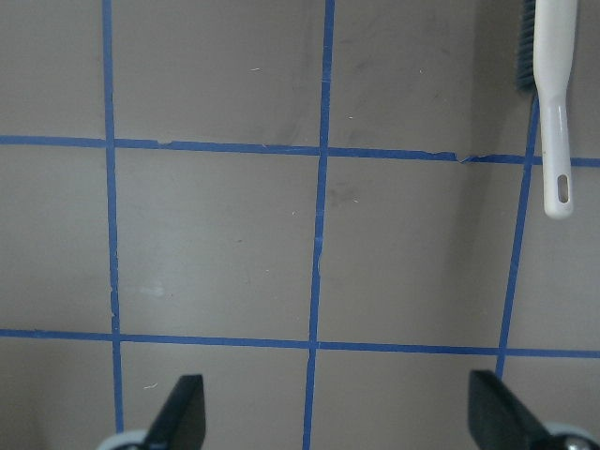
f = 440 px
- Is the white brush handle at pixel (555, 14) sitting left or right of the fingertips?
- Right.
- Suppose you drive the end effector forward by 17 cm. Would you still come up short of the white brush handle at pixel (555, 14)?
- Yes.
